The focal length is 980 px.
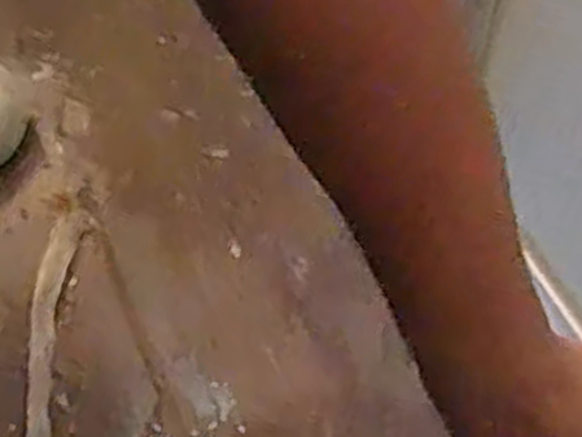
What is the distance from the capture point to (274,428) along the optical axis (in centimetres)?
48.6

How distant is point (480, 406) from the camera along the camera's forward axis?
36.2 cm

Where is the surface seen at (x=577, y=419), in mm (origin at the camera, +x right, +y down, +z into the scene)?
(101, 71, 354)

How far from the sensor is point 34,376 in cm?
49.9

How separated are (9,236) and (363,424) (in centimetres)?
21.5

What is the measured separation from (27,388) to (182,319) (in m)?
0.085

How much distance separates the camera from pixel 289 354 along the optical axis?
50.6 centimetres

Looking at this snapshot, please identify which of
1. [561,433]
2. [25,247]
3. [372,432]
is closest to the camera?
[561,433]

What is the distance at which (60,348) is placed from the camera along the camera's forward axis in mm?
508

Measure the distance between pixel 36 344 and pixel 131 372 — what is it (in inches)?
2.06

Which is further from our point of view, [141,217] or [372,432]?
[141,217]

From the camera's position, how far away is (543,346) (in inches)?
13.49

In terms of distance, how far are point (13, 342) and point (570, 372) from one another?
291mm

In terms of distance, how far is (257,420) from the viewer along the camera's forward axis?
0.488m

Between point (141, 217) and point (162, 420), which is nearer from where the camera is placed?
point (162, 420)

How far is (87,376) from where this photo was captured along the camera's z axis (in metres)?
0.501

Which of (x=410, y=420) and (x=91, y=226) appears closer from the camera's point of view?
(x=410, y=420)

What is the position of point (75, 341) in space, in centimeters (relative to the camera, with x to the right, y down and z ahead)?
(-11.2, 6.4, 51.0)

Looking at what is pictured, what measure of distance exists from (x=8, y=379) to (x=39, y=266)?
0.063m

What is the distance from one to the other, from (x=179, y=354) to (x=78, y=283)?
69 millimetres

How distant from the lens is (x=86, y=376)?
50.1cm

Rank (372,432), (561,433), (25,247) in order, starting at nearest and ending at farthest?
1. (561,433)
2. (372,432)
3. (25,247)

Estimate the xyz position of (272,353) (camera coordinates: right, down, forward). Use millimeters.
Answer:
(-9, 69, 507)
